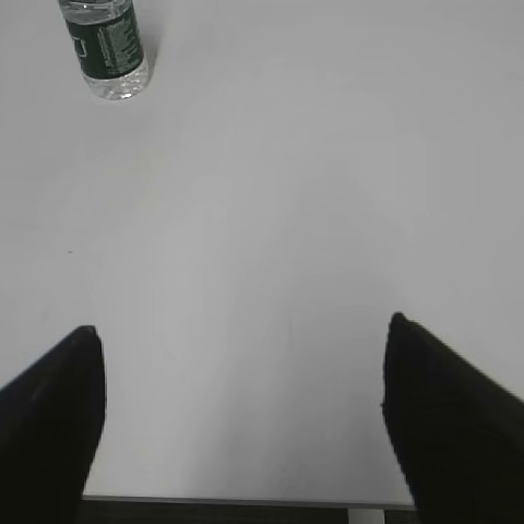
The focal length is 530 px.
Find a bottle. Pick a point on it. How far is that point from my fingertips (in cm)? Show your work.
Where the fingertips would meet: at (244, 354), depth: about 12.1 cm
Bottle: at (102, 26), depth: about 43.7 cm
Ahead = object depth - fingertip depth = 43.7 - 12.1 = 31.6 cm
Right of the fingertips: about -11.8 cm
Down from the fingertips: about -20.0 cm
Distance = sqrt(ahead^2 + right^2 + down^2) = sqrt(31.6^2 + (-11.8)^2 + (-20.0)^2) = 39.2 cm
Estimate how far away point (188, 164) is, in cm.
45.0
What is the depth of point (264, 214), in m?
0.417
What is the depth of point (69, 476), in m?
0.099
